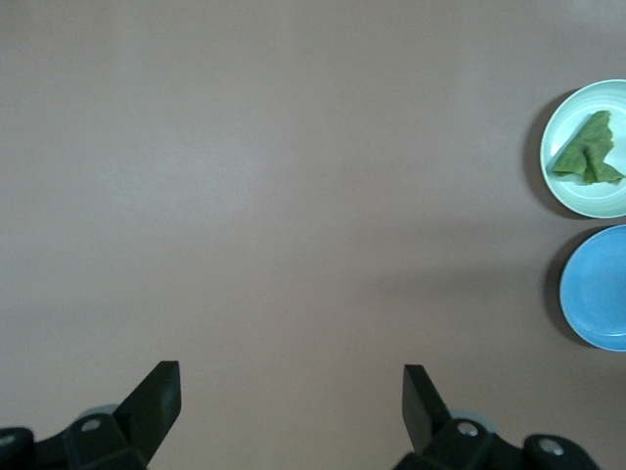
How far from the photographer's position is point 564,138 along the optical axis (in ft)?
1.859

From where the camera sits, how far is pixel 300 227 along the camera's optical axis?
1.949 feet

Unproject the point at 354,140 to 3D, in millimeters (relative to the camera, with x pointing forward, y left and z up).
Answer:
(581, -59, 151)

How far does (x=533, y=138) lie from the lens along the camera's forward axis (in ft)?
1.887

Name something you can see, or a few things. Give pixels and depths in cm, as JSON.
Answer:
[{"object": "mint plate", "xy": [572, 196], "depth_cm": 57.1}, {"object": "lettuce", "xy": [587, 151], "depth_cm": 55.8}, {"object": "blue plate", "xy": [602, 288], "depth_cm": 58.7}]

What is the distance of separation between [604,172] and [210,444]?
75.1 centimetres

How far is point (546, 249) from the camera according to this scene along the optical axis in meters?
0.590

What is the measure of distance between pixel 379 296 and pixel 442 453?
0.512 m

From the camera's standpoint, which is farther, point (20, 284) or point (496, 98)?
point (20, 284)

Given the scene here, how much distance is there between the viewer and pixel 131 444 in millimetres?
116

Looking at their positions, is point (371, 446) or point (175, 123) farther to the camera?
point (371, 446)

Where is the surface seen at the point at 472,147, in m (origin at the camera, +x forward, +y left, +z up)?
(0.578, -0.240, 0.141)

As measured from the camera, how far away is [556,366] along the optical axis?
606 millimetres

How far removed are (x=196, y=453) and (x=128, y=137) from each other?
0.527m

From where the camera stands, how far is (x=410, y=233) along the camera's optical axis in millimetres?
592

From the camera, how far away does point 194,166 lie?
589mm

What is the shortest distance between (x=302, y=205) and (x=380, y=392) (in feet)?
1.074

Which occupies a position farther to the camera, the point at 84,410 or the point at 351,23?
the point at 84,410
